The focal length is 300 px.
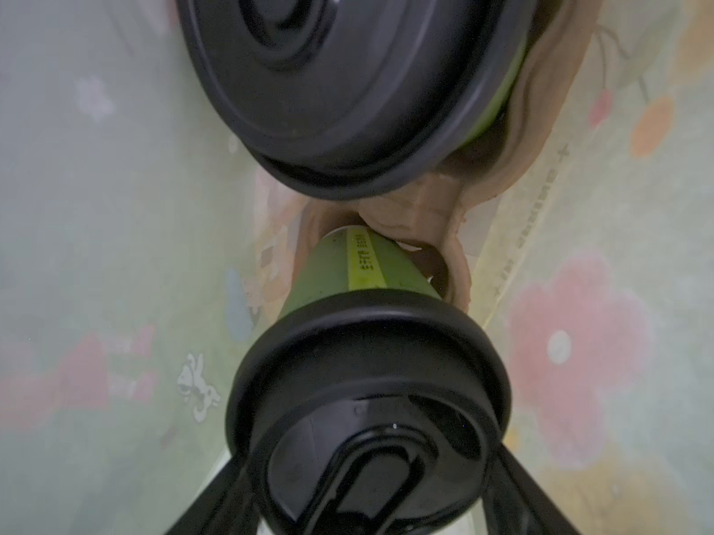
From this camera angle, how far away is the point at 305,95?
72mm

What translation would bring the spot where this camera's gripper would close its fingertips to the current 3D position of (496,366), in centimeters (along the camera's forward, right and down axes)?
(-1.5, 3.4, -2.7)

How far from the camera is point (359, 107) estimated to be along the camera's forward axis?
6.7 centimetres

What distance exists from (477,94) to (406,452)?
79 mm

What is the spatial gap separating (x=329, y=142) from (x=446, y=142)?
0.092ft

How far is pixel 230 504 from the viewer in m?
0.068

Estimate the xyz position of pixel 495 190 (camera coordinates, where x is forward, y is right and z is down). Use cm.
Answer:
(10.2, 4.8, -2.5)

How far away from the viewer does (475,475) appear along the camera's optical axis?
0.246 ft

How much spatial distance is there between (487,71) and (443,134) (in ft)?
0.046

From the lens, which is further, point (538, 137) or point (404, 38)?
point (538, 137)

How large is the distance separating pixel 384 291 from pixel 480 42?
5.6cm

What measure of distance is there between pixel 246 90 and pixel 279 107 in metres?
0.012

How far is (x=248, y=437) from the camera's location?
8.1 cm

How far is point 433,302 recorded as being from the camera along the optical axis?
0.251 ft

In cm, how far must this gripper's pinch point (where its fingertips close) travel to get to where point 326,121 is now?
8.8

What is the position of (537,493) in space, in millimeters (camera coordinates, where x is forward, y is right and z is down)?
(66, 42, 49)

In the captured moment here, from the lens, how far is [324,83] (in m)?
0.068

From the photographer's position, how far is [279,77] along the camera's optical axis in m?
0.074

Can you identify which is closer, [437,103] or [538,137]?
[437,103]

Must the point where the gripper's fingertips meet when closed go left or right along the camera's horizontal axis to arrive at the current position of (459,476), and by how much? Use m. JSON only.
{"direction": "right", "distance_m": 0.023}

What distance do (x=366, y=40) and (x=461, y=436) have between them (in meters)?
0.085

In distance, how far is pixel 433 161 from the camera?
0.077m

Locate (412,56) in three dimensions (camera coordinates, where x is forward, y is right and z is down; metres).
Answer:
(0.060, 0.011, -0.039)
